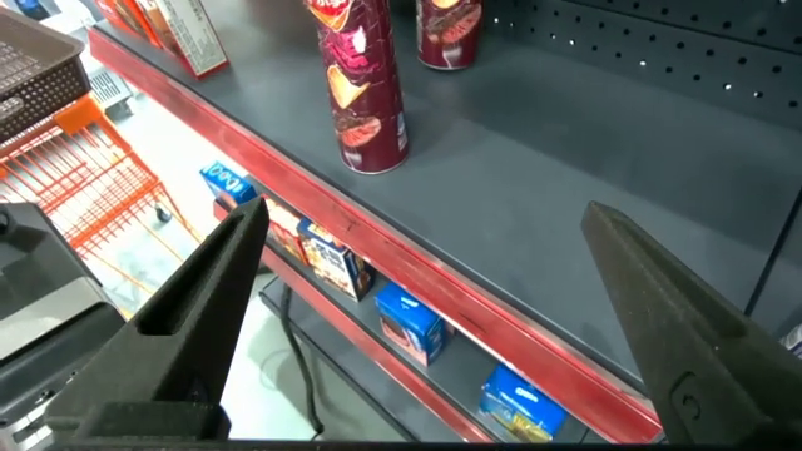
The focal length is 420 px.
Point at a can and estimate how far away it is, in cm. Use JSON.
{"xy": [355, 31], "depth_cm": 26.9}
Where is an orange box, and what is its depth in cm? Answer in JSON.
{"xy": [132, 20], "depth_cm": 55.8}
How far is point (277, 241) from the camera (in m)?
0.837
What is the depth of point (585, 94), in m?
0.415
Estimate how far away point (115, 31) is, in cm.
61.2
